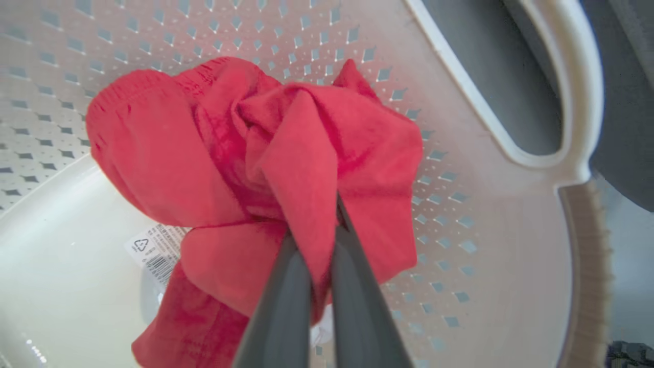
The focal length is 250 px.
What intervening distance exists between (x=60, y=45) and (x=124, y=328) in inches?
6.81

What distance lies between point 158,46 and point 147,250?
13.4cm

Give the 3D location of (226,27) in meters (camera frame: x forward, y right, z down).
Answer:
(0.131, -0.052, -0.078)

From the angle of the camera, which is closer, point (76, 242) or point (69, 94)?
point (69, 94)

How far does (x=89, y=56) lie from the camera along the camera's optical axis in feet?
0.369

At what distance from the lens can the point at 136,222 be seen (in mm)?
173

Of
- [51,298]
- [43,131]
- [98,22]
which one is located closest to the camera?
[98,22]

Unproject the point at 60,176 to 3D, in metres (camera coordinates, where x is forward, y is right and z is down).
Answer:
(0.153, -0.169, 0.001)

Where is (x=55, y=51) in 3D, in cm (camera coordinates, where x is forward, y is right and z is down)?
(10.1, -11.6, -5.3)

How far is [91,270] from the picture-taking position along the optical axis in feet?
0.530

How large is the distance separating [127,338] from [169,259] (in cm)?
5.7

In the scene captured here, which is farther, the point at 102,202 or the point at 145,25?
the point at 102,202

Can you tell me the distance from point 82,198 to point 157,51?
0.380 ft

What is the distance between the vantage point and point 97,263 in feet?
0.535

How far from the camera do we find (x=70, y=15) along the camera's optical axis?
0.094 meters

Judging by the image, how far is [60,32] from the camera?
96 mm

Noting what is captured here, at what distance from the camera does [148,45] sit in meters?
0.126

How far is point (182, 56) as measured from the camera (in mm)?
141

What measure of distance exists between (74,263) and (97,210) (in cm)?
3.7

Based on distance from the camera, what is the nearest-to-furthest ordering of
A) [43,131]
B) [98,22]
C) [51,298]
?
[98,22], [43,131], [51,298]

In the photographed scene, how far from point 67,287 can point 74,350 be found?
0.042m

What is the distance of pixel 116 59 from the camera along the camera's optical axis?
0.122 metres

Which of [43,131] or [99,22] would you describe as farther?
[43,131]
